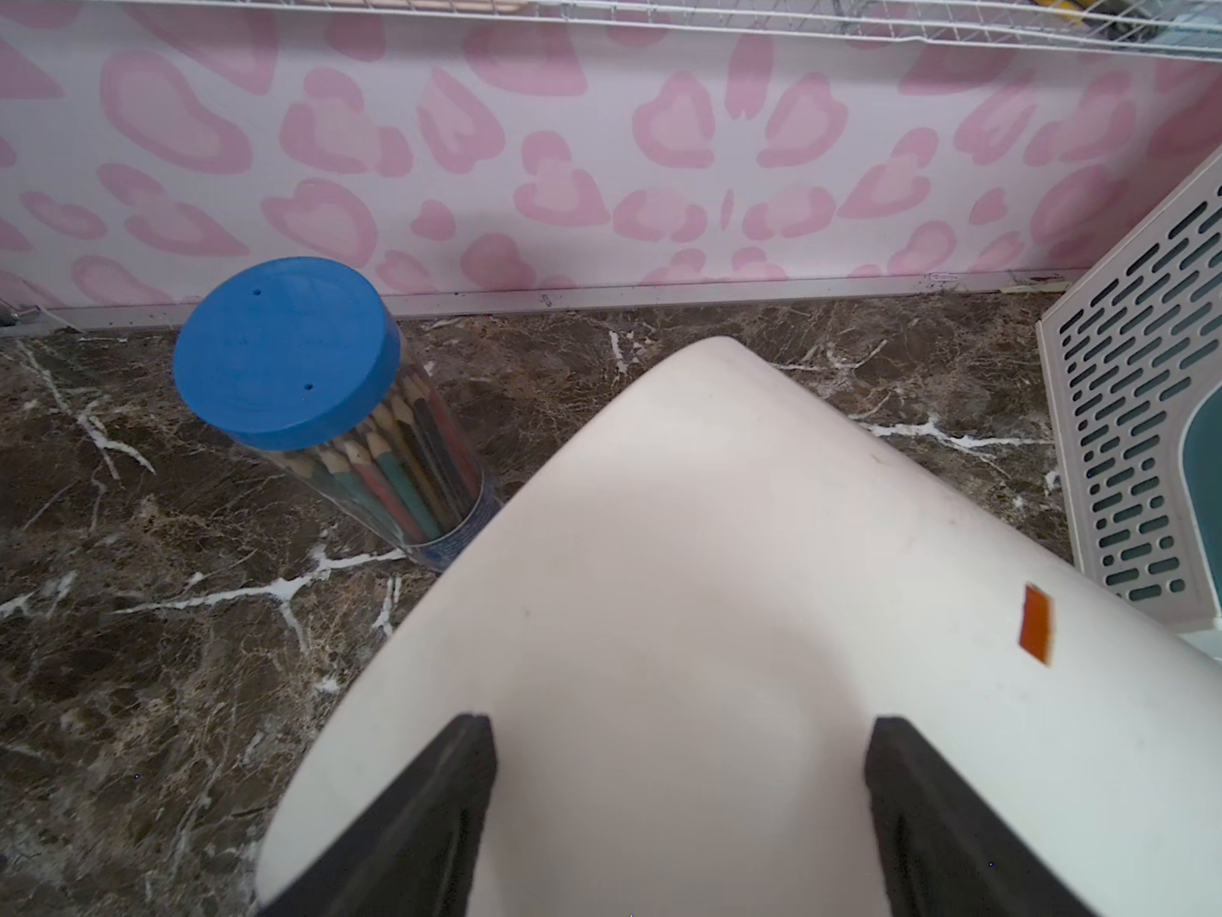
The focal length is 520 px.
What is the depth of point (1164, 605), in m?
0.309
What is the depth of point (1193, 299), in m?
0.324
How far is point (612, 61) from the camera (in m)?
0.297
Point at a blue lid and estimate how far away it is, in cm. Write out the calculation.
Pixel: (288, 343)
Edge pixels: (238, 274), (333, 437)
Size in pixels = √((333 − 238)² + (437 − 274)²) = 189 px
Physical size ≈ 6.4 cm
Depth = focal length × physical size ÷ size in pixels = 520 × 6.4 ÷ 189 = 17.6 cm
